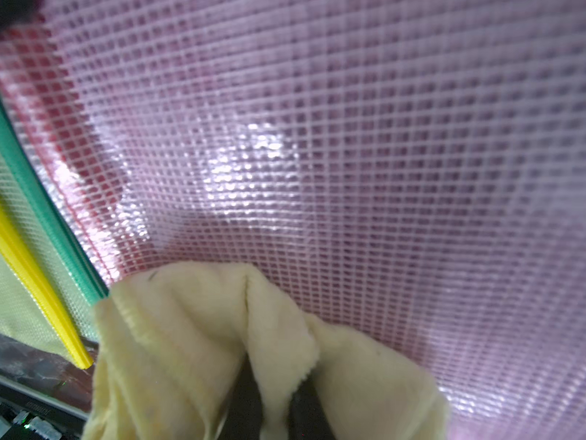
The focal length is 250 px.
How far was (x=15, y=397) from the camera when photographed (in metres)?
0.252

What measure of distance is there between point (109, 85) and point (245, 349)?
8.6cm

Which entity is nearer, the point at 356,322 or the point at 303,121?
the point at 303,121

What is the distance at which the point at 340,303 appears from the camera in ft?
0.292

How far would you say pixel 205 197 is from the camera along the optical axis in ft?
0.253

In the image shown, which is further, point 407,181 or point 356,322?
point 356,322

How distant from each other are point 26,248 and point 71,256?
0.123ft

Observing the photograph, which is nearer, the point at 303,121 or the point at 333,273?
the point at 303,121

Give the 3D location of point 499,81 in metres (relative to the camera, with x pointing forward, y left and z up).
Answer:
(0.052, -0.041, 0.026)

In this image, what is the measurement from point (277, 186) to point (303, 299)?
1.67 inches

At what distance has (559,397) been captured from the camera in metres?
0.086

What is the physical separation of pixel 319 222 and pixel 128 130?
0.206 ft

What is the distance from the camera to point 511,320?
7.7 centimetres

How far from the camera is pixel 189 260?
8.6cm

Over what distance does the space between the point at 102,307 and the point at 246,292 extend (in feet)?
0.167

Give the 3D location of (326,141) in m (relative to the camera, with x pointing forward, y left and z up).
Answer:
(0.063, -0.008, 0.018)

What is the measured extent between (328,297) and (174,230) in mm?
60

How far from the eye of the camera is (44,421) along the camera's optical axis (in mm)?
254

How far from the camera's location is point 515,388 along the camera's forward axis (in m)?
0.089

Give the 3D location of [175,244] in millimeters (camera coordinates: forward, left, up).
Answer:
(90, 45, -9)

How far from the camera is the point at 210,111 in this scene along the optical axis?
63 mm
